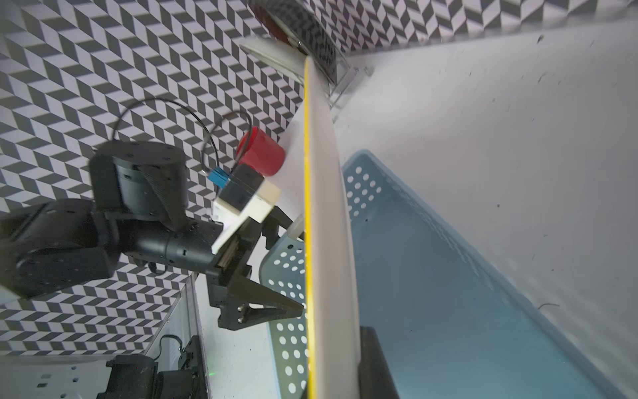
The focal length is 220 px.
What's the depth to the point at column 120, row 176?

198 mm.

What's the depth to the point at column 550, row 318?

176 mm.

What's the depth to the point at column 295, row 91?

633 mm.

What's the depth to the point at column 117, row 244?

222 mm.

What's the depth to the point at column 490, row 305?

200 mm.

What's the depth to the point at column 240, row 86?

556 mm.

